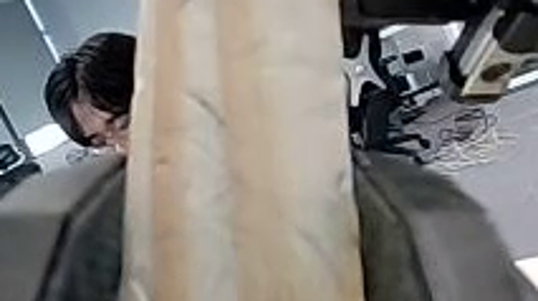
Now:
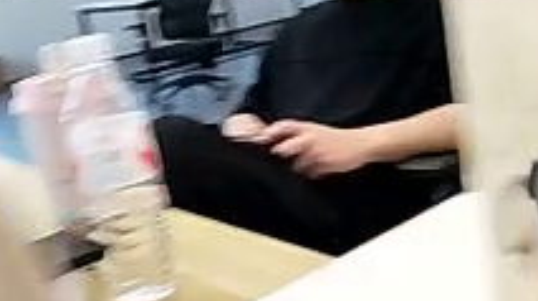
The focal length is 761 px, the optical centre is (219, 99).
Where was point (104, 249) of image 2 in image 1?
out of view
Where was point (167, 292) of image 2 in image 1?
out of view
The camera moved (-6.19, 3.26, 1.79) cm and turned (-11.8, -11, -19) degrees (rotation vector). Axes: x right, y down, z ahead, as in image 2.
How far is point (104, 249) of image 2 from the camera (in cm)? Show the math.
In image 1: out of view, so can't triangulate
Depth ≈ 61.1 cm
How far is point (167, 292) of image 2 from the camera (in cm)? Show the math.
In image 1: out of view, so can't triangulate
Depth ≈ 61.7 cm
